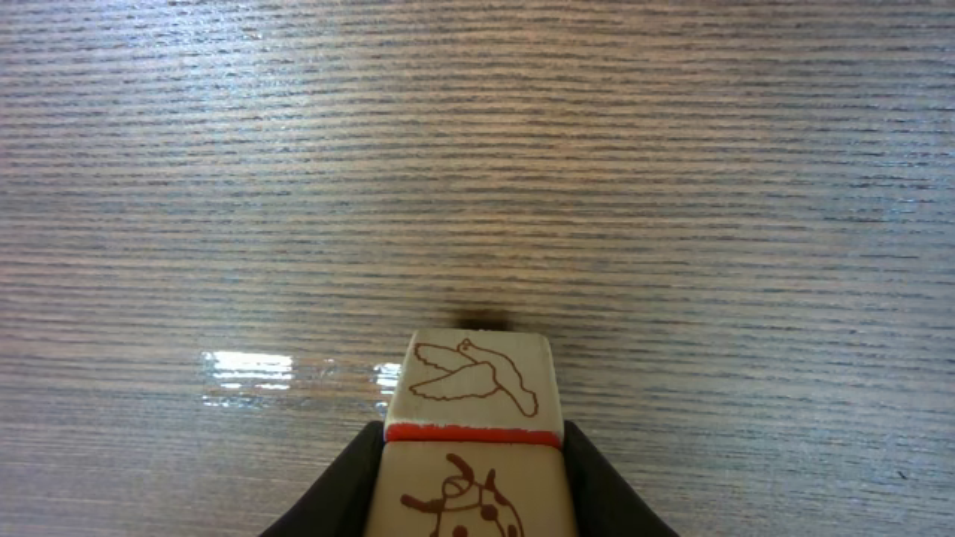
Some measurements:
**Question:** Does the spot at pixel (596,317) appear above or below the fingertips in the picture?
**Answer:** above

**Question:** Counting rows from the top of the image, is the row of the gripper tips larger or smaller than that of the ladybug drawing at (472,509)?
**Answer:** smaller

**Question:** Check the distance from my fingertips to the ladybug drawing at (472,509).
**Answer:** approx. 1.1 inches

